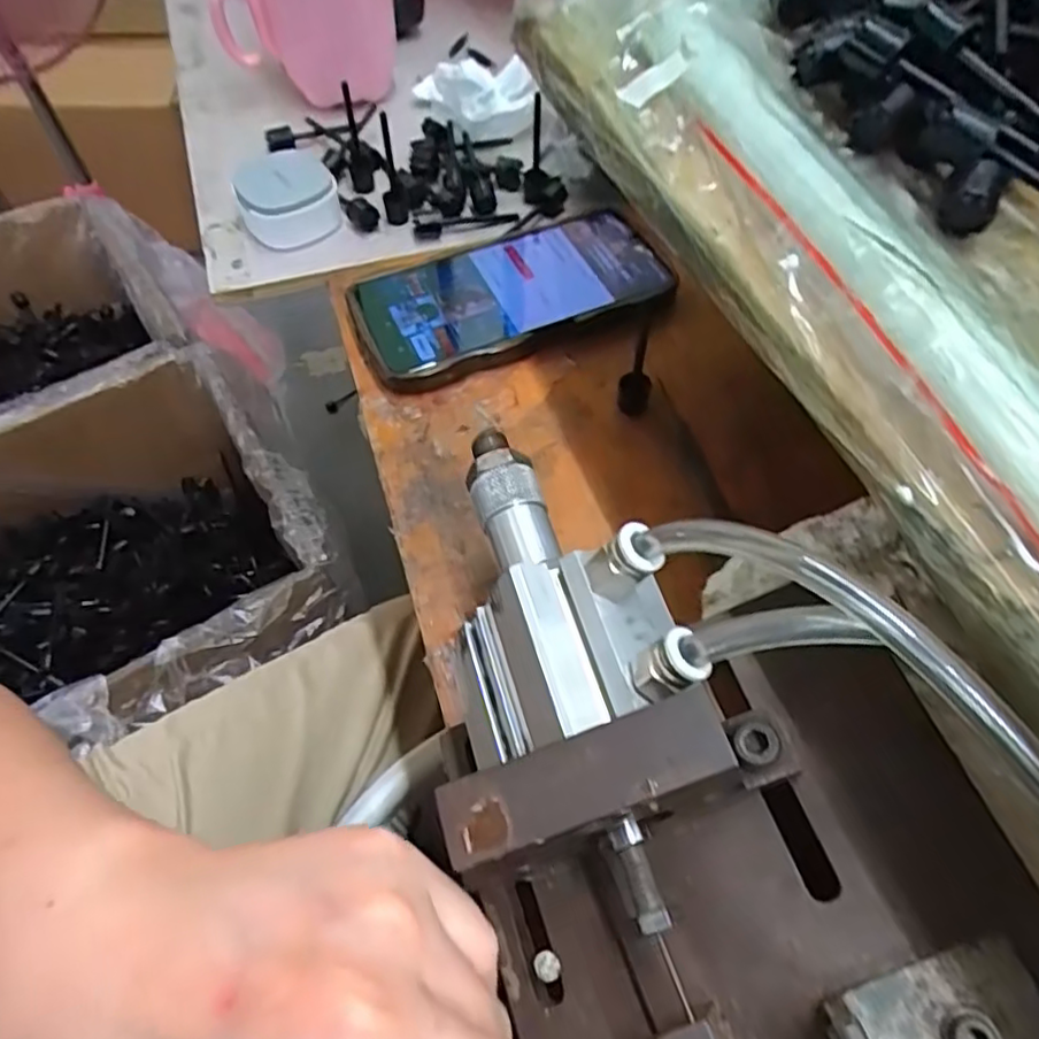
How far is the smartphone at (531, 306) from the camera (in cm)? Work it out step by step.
Opposite edges: (362, 348), (660, 256)
True size across the line of sight ≈ 16.5 cm
Size in pixels = √((660 - 362)² + (348 - 256)²) = 312 px
Focal length ≈ 730 px
Distance from the camera = focal length · true size / size in pixels = 730 · 16.5 / 312 = 38.6 cm
